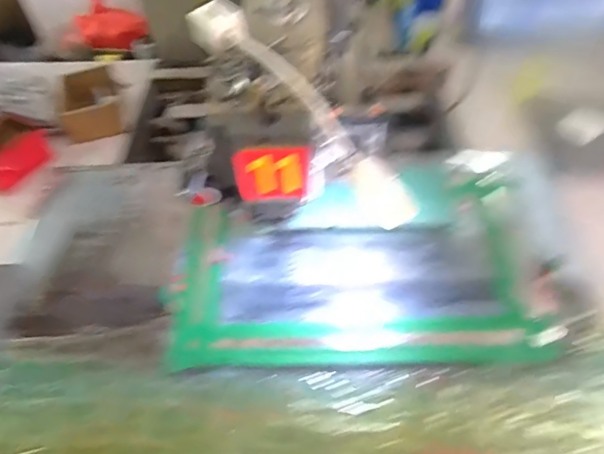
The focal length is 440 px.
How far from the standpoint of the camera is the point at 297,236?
0.60 m

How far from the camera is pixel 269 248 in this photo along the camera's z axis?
59.5 cm

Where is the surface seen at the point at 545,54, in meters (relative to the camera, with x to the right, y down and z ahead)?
(0.414, -0.294, 0.754)

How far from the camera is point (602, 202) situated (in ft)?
2.01

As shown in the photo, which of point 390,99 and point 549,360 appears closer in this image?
point 549,360

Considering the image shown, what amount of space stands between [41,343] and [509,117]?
811mm

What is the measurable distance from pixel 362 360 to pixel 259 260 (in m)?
0.18

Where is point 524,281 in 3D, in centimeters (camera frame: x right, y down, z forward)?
(26.8, 6.6, 53.3)

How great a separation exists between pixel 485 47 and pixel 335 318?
58.4cm

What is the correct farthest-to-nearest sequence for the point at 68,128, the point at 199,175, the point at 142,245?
the point at 68,128, the point at 142,245, the point at 199,175

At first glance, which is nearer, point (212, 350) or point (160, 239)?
point (212, 350)

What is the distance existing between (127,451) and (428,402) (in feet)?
1.04

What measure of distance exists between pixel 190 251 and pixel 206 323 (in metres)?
0.11

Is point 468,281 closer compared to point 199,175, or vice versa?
point 199,175

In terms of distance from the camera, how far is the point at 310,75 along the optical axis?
0.48 meters

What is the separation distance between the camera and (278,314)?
55.4 centimetres

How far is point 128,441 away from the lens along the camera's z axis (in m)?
0.46

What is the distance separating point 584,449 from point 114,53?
1.09 m

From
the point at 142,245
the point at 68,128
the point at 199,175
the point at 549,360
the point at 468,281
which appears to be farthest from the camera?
the point at 68,128

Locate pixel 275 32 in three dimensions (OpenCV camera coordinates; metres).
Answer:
(-0.029, -0.218, 0.497)

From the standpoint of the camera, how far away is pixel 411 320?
532 mm

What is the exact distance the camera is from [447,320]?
524 millimetres

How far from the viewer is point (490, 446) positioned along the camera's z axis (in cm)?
44.1
